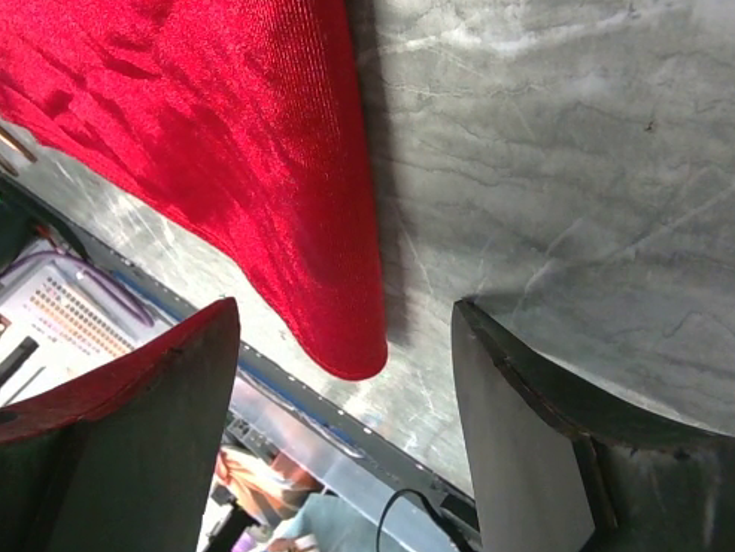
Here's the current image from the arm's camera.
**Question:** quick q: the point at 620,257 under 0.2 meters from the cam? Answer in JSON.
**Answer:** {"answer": true}

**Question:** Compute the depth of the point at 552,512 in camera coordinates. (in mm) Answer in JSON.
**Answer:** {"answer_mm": 71}

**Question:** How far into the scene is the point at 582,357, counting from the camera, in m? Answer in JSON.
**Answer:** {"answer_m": 0.133}

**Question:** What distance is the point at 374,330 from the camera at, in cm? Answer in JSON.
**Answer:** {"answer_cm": 18.1}

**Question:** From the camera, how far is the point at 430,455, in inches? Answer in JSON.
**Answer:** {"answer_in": 12.0}

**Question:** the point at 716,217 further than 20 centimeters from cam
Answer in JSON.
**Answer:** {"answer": false}

